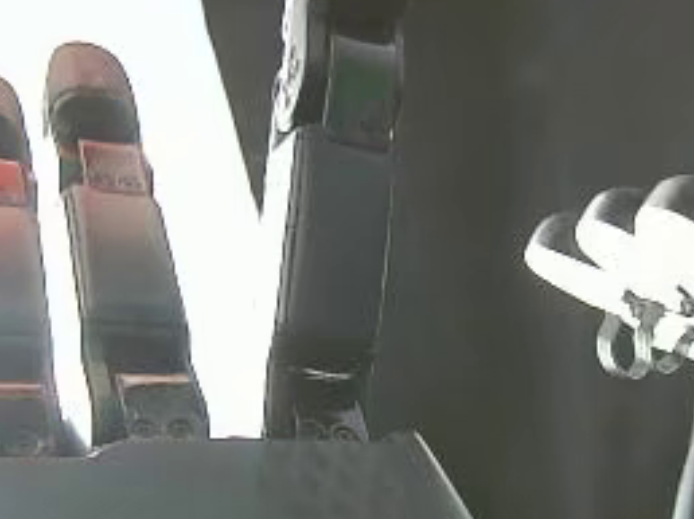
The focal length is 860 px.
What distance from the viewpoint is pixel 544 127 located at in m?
0.698

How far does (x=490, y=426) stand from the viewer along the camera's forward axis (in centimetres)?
78.0

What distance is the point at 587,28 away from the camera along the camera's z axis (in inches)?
26.30

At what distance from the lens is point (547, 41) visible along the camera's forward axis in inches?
26.76

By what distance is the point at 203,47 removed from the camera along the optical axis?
605mm

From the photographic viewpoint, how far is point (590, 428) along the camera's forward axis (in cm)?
75.3

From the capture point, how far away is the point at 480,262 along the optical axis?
2.434 feet

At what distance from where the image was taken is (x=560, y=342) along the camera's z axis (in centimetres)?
74.5

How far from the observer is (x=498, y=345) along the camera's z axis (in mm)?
760
